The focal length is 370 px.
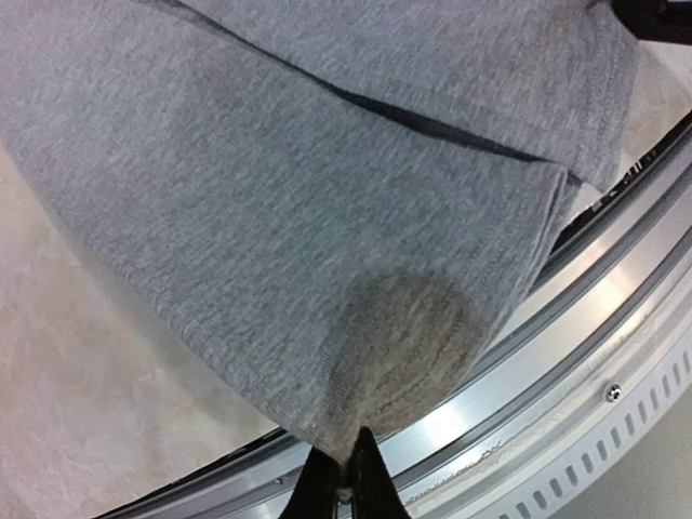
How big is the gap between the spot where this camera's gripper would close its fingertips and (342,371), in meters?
0.040

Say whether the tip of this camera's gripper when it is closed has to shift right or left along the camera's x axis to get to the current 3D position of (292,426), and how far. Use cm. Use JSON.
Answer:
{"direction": "left", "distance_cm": 1.9}

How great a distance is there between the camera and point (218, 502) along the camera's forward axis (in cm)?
14.9

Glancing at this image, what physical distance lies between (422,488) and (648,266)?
16.3cm

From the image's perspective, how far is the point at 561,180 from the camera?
0.132 metres

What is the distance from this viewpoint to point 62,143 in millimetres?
144

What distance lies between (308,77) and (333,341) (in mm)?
111

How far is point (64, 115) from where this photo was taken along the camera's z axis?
0.144 m

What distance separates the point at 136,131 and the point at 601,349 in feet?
0.812

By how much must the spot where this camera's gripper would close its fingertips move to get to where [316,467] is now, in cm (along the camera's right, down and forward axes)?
(-0.6, -0.6, -2.1)

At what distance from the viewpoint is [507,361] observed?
15.0 centimetres

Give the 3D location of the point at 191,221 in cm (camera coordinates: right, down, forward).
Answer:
(-6.4, -1.4, 14.5)

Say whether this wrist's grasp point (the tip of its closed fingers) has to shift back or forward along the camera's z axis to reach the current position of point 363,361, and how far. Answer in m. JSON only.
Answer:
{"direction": "forward", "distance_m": 0.039}

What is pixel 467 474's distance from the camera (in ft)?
0.488

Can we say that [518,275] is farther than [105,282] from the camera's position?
No

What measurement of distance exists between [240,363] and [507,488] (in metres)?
0.146

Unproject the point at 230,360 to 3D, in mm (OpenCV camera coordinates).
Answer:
(-45, 43, 139)

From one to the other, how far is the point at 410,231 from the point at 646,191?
139 millimetres

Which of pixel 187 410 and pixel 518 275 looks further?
pixel 187 410

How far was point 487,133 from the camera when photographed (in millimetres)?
139

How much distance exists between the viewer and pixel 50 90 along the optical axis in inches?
5.69

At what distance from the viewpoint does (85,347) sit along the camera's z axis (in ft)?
0.490

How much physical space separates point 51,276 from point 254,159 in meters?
0.125

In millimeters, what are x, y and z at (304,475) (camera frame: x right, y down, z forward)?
(-8, 47, 68)

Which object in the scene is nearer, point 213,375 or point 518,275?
point 518,275
